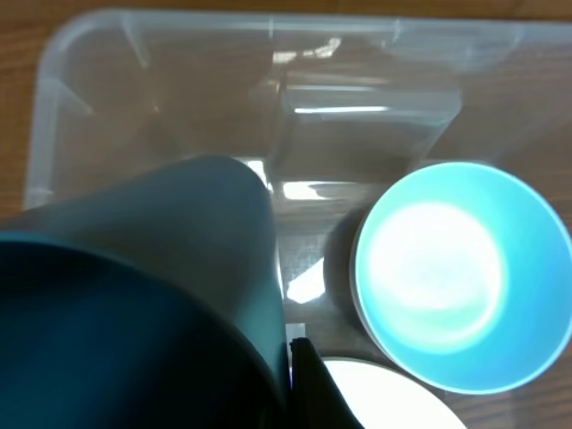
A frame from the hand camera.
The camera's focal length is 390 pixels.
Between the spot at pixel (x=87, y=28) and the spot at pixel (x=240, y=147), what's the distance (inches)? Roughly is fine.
5 inches
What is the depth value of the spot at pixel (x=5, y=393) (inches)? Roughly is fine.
4 inches
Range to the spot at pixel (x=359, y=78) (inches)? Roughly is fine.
7 inches
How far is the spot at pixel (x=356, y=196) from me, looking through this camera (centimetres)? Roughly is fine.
28 centimetres
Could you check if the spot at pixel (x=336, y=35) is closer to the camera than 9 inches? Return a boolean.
true
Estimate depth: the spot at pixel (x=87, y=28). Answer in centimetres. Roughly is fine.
15 centimetres
